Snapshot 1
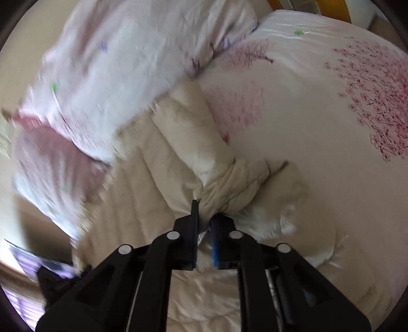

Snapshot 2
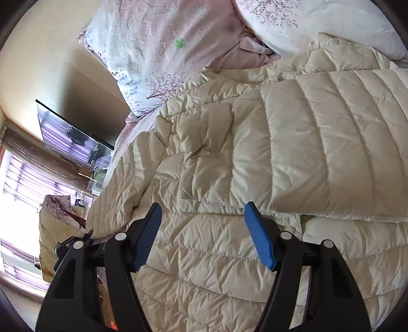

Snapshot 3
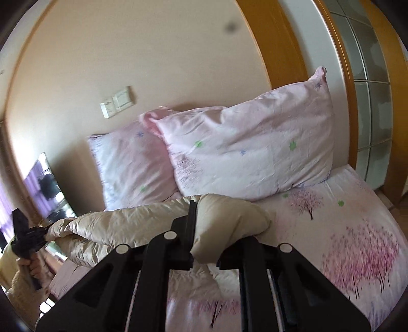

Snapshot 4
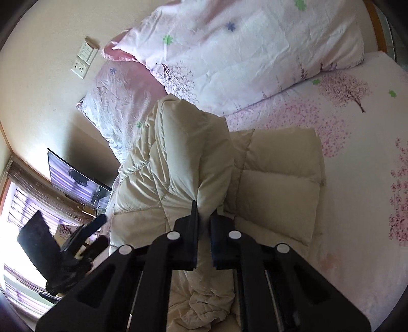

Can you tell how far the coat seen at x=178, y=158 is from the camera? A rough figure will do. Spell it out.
four inches
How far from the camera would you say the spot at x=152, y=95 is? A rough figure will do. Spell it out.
sixteen inches
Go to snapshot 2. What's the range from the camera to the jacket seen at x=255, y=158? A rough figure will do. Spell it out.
six inches
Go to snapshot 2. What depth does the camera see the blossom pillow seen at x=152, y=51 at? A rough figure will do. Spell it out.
ten inches
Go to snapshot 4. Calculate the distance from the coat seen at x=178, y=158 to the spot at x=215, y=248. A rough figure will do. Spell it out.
two inches
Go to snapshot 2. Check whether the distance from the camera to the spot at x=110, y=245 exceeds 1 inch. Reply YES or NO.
YES
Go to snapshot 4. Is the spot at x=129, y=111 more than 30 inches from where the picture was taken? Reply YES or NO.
NO
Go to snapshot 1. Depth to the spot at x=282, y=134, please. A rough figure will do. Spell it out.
four inches
